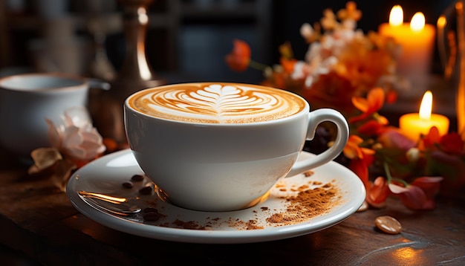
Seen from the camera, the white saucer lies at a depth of 43.2 cm.
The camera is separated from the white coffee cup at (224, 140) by 41.5 cm.
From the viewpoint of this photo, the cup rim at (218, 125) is 41.2 cm away.
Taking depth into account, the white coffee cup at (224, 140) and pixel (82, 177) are 10.1 cm apart.
